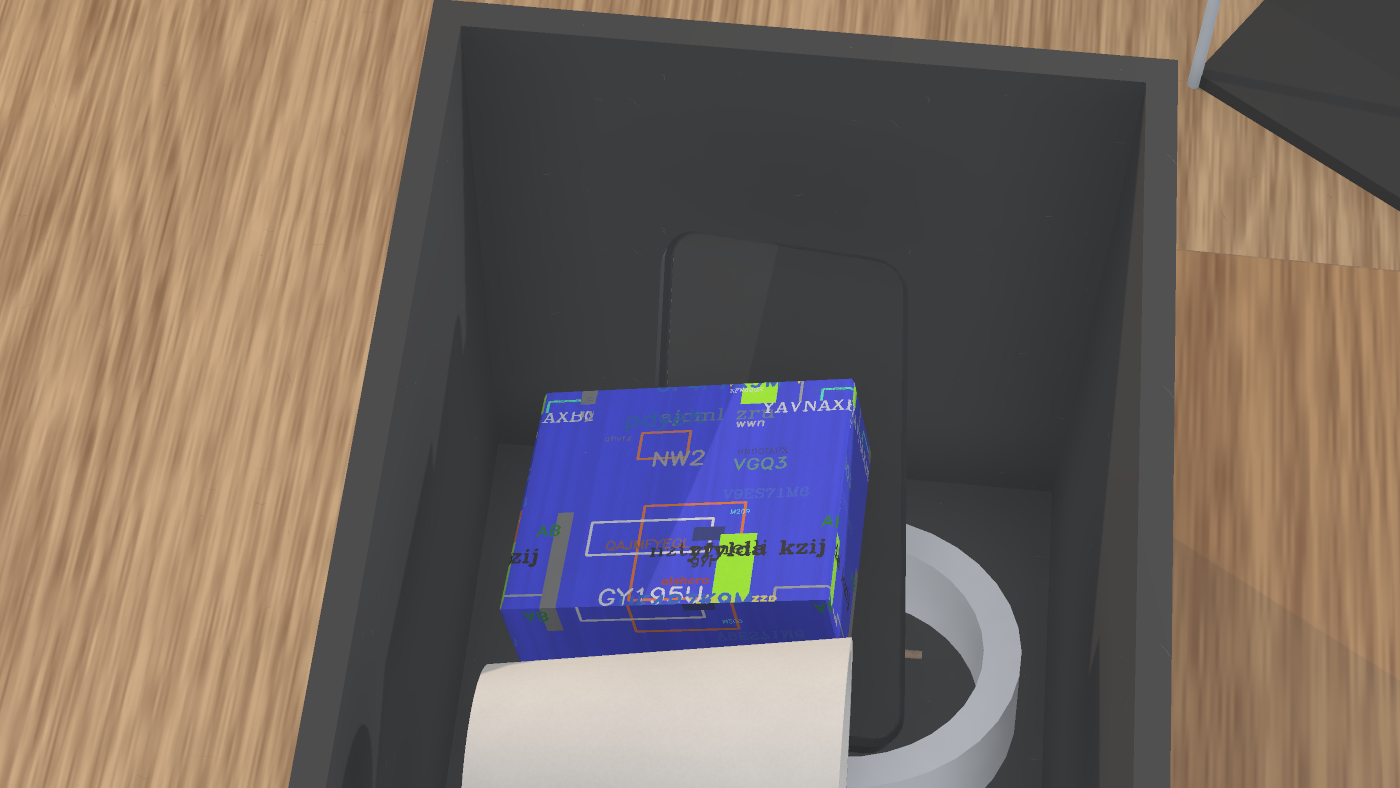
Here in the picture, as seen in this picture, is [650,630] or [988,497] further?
[988,497]

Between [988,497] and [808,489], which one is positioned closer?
[808,489]

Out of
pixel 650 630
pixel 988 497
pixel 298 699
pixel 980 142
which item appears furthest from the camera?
pixel 298 699

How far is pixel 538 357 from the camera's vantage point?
919mm

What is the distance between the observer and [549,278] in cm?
88.1

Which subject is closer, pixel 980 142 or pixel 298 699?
pixel 980 142

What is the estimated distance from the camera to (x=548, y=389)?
93.4 cm

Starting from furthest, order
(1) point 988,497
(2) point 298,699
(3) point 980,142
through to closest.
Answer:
(2) point 298,699
(1) point 988,497
(3) point 980,142

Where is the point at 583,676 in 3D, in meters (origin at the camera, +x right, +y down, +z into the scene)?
(-0.028, 0.067, 0.690)

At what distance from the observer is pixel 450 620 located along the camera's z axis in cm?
87.6

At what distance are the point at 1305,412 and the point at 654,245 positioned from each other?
25.2 centimetres

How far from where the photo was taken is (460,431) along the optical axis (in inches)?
33.84

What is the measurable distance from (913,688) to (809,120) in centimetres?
20.8

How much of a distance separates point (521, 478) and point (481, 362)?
7.2cm

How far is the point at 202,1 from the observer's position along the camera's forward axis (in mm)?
2142

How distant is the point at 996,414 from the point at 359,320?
1124 millimetres

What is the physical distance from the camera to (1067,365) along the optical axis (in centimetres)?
89.4

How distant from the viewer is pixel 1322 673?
3.045 ft

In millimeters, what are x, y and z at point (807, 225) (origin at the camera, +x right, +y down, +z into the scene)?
(31, -49, 845)

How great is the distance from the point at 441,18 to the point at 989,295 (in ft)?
0.623

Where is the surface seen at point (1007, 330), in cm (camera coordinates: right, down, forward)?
(9.3, -1.9, 88.1)

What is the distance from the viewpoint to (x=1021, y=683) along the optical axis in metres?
0.922

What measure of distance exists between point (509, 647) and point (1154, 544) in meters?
0.286
